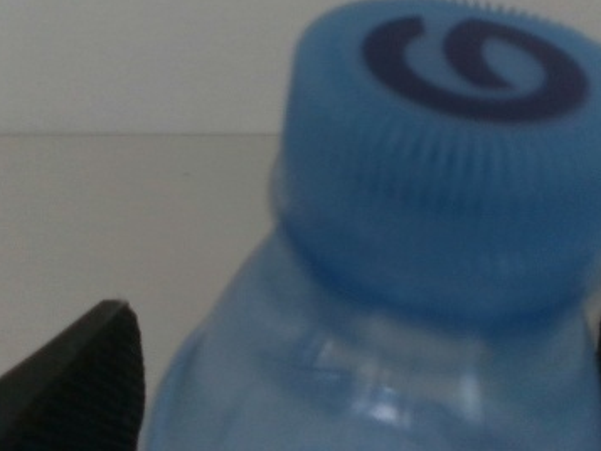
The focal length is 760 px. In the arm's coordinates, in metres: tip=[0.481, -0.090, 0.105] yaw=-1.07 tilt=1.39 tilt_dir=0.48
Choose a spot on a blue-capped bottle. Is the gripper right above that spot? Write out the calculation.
Blue-capped bottle: pixel (393, 334)
Where the gripper would land: below the picture
Error right in the picture ≈ 0.027 m
Error up in the picture ≈ 0.116 m
Picture right, in the arm's axes = (cos(yaw), sin(yaw)) = (cos(-1.07), sin(-1.07)) = (0.480, -0.877)
Picture up, in the arm's axes = (-sin(yaw), cos(yaw)) = (0.877, 0.480)
Move = error right × picture right + error up × picture up = 0.027 × (0.480, -0.877) + 0.116 × (0.877, 0.480) = (0.115, 0.032) m
Target = tip + move = (0.481, -0.090) + (0.115, 0.032) = (0.596, -0.058) m
Distance to move = √(0.115² + 0.032²) = 0.119 m
Lined up (within 0.02 m)? 0.119 ≥ 0.02, so no
